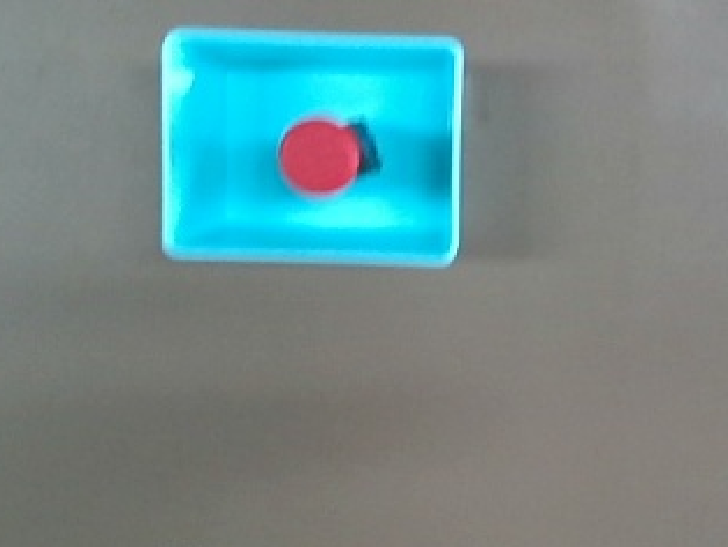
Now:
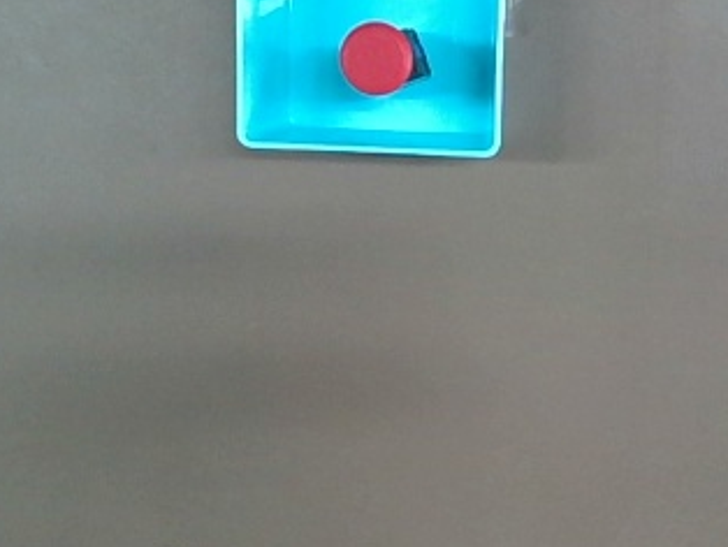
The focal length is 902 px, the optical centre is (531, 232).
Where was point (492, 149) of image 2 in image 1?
[450, 250]
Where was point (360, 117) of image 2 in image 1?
[303, 217]
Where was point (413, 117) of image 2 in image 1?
[363, 214]
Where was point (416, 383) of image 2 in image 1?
[369, 506]
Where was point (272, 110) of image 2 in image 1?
[205, 210]
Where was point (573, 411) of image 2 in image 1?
[544, 533]
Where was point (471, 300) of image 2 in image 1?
[430, 412]
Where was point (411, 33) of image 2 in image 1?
[359, 125]
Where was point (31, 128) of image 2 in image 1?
out of view
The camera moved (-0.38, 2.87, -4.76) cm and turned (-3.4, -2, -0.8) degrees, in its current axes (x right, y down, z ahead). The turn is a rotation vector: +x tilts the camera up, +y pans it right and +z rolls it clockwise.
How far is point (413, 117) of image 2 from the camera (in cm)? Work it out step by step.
In image 1: (363, 214)
Lens distortion: small
With the camera's turn undone = (363, 214) rotated by (3.4, 2, 0.8) degrees = (396, 158)
Shift in y = 158 − 117 = 41 px
Pixels from centre = 158 − 232 = -74 px
Depth = (focal length × move down − pixels from centre × move ahead) ÷ shift = (902 × 2.87 − (-74) × (-4.76)) ÷ 41 = (2588.74 − 352.24) ÷ 41 = 2236.5 ÷ 41 = 54.5 cm
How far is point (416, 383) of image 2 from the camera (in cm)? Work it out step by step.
In image 1: (369, 506)
Lens distortion: small
With the camera's turn undone = (369, 506) rotated by (3.4, 2, 0.8) degrees = (400, 445)
Shift in y = 445 − 383 = 62 px
Pixels from centre = 445 − 232 = 213 px
Depth = (focal length × move down − pixels from centre × move ahead) ÷ shift = (902 × 2.87 − 213 × (-4.76)) ÷ 62 = (2588.74 − (-1013.88)) ÷ 62 = 3602.62 ÷ 62 = 58.1 cm
